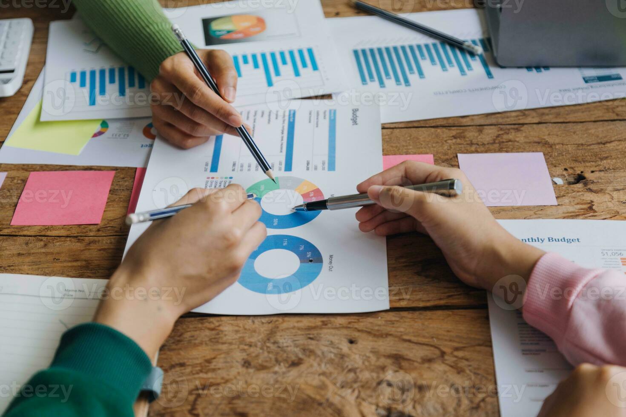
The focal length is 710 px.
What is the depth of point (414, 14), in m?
0.70
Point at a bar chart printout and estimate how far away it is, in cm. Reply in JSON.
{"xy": [422, 62], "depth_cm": 65.8}
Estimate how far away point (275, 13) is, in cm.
70.4
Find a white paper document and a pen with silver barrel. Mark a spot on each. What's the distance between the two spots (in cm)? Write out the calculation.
White paper document: at (294, 237), depth ~ 53.7 cm
Pen with silver barrel: at (365, 200), depth ~ 52.6 cm
Gap across the image ~ 6.0 cm
Depth gap = 53.7 - 52.6 = 1.1 cm
Total distance = sqrt(gap across the image**2 + depth gap**2) = sqrt(6.0**2 + 1.1**2) = 6.1 cm
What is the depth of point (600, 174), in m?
0.56
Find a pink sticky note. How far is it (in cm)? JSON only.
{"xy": [63, 198], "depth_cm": 57.6}
